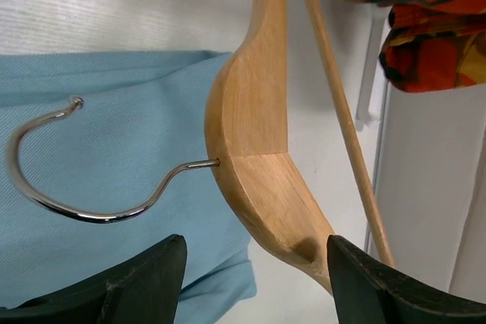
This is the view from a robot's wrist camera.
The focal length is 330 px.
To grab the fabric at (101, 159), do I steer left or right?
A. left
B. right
A. left
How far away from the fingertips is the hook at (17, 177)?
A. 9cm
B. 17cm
B. 17cm
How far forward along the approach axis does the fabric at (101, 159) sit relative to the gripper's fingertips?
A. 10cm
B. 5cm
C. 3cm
A. 10cm
